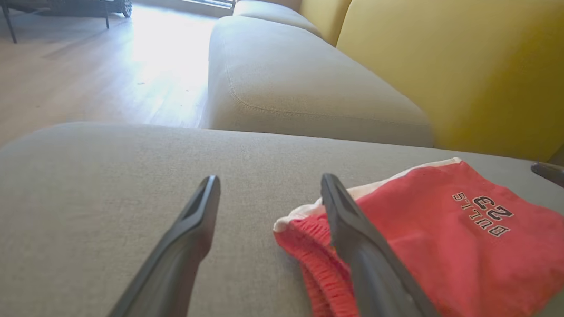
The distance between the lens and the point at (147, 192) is 23 centimetres.
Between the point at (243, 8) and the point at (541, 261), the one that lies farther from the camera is the point at (243, 8).
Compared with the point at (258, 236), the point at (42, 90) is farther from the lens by 85 centimetres.
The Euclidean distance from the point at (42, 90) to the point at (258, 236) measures 139 centimetres.
